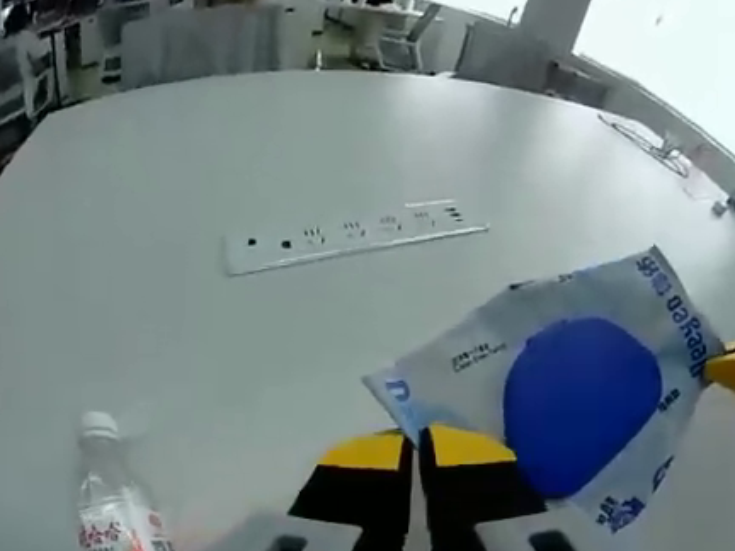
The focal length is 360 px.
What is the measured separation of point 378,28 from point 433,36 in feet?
1.772

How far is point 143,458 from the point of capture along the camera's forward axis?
0.183 meters

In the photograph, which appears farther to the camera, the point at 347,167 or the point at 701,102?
the point at 701,102

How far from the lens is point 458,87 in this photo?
2.742 feet

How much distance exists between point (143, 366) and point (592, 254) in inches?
20.21

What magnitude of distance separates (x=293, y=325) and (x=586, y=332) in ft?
0.686

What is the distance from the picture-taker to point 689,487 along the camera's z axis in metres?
0.186

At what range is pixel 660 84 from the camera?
56.97 inches

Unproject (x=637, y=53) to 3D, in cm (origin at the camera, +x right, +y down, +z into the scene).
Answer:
(172.8, -150.3, 151.7)

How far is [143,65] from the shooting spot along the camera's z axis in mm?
640

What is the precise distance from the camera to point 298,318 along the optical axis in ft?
0.927

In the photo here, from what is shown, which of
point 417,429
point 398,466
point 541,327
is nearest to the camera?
point 398,466

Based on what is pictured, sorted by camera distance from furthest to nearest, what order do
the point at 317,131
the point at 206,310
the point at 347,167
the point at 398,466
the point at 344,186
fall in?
the point at 317,131 > the point at 347,167 > the point at 344,186 > the point at 206,310 > the point at 398,466

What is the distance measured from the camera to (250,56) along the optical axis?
77.3 centimetres

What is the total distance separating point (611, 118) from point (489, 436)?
1.566 metres

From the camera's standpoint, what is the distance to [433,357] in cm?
13.2

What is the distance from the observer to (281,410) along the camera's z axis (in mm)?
228

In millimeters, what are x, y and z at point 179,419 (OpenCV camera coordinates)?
(-133, 98, 209)

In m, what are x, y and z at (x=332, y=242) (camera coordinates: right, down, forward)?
(-0.034, -0.032, 0.348)

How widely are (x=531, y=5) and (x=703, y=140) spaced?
1.772 m

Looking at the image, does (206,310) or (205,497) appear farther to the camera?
(206,310)

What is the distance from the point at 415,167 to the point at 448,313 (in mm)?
251

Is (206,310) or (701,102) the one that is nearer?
(206,310)
